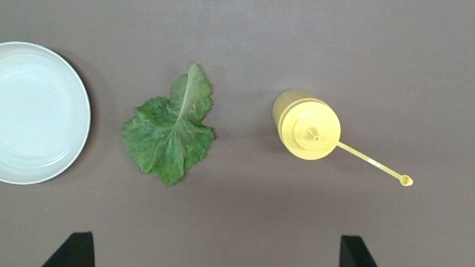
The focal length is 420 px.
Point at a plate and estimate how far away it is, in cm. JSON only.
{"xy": [19, 105], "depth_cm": 59.3}
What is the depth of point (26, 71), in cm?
58.8
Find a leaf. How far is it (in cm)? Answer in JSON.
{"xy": [167, 139], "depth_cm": 58.1}
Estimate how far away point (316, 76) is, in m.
0.591
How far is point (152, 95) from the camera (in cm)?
59.5
